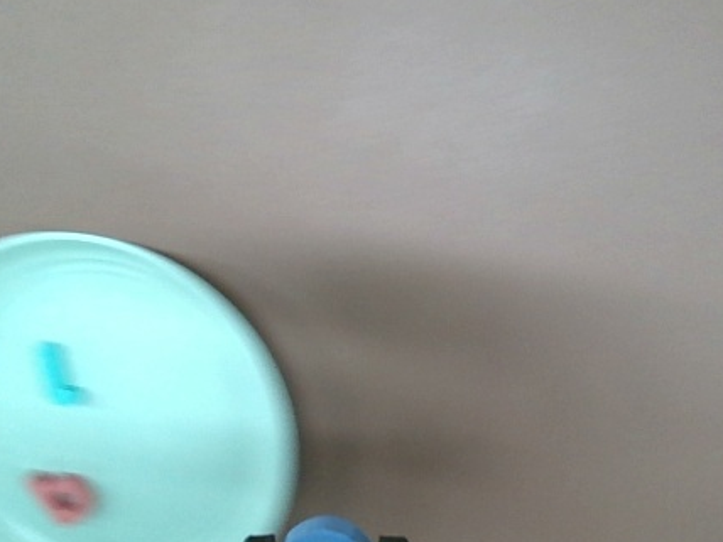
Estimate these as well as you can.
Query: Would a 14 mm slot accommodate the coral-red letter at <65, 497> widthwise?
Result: nope
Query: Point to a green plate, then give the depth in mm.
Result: <157, 336>, 312 mm
